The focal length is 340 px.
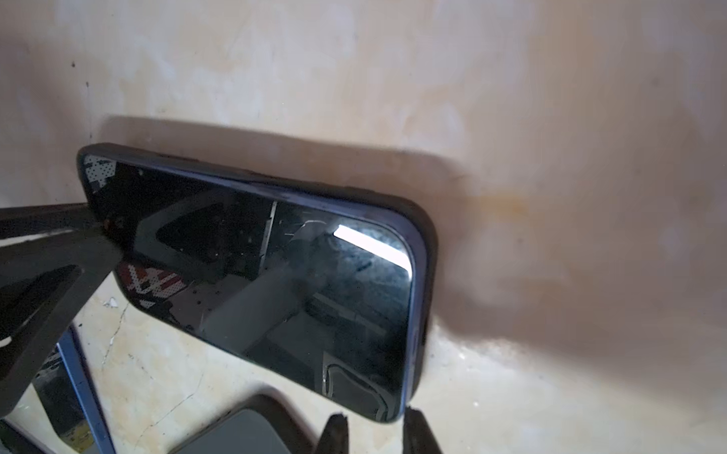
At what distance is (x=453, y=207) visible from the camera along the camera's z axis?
0.095 m

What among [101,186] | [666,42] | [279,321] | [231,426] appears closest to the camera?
[666,42]

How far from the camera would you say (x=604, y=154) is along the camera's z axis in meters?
0.077

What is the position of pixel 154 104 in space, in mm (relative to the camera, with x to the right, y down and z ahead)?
(-77, -42, 129)

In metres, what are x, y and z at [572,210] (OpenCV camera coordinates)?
(0.052, -0.004, 0.082)

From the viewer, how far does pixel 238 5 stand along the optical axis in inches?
4.05

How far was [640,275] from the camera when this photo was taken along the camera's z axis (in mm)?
80

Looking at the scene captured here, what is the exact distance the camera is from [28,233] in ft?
0.472

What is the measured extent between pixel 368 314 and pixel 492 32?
0.076m

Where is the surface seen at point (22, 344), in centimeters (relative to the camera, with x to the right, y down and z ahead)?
(-13.5, 4.4, 13.5)

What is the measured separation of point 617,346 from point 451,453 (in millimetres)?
72

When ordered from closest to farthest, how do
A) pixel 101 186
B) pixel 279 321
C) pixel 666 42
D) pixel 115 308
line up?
1. pixel 666 42
2. pixel 279 321
3. pixel 101 186
4. pixel 115 308

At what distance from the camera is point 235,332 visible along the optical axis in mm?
134

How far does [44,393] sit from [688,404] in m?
0.380

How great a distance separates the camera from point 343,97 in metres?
0.098

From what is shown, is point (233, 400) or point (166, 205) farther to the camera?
point (233, 400)

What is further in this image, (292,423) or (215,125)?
(292,423)

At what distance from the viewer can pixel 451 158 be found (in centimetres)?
9.1

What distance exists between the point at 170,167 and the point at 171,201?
0.039ft

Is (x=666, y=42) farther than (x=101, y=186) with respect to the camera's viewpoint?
No

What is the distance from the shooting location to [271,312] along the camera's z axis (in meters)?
0.121

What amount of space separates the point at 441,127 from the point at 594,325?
2.57 inches
